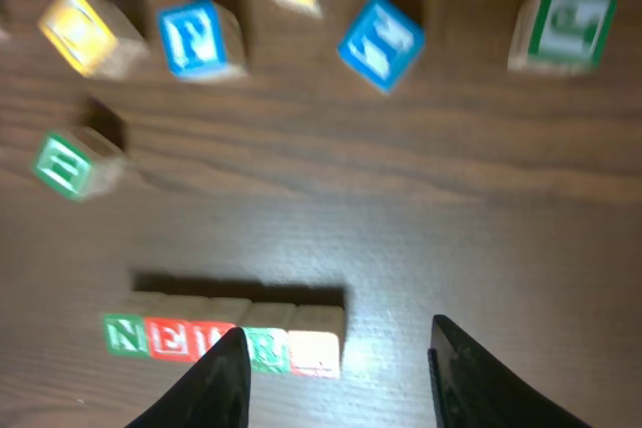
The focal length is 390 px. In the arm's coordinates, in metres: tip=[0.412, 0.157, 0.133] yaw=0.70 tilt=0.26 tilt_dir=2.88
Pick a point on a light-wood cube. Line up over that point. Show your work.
Light-wood cube: at (79, 165)
Spot straight below the gripper: (365, 222)
Gap right in the image: about -0.158 m
Gap up in the image: about 0.034 m
Image right, in the arm's axes = (cos(yaw), sin(yaw)) = (cos(0.70), sin(0.70)) = (0.765, 0.644)
Image up, in the arm's axes = (-sin(yaw), cos(yaw)) = (-0.644, 0.765)
Move = gap right * image right + gap up * image up = -0.158 * (0.765, 0.644) + 0.034 * (-0.644, 0.765) = (-0.143, -0.076) m
Goal = tip + move = (0.412, 0.157) + (-0.143, -0.076) = (0.269, 0.081) m
Distance to move = sqrt((-0.143)^2 + (-0.076)^2) = 0.162 m
Lined up before moving (within 0.02 m)? 0.162 >= 0.02, so no
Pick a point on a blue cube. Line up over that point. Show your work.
Blue cube: at (383, 42)
Spot straight below the gripper: (365, 222)
Gap right in the image: about 0.009 m
Gap up in the image: about 0.093 m
Image right, in the arm's axes = (cos(yaw), sin(yaw)) = (cos(0.70), sin(0.70)) = (0.765, 0.644)
Image up, in the arm's axes = (-sin(yaw), cos(yaw)) = (-0.644, 0.765)
Move = gap right * image right + gap up * image up = 0.009 * (0.765, 0.644) + 0.093 * (-0.644, 0.765) = (-0.053, 0.077) m
Goal = tip + move = (0.412, 0.157) + (-0.053, 0.077) = (0.359, 0.234) m
Distance to move = sqrt((-0.053)^2 + 0.077^2) = 0.093 m
Lined up before moving (within 0.02 m)? 0.093 >= 0.02, so no
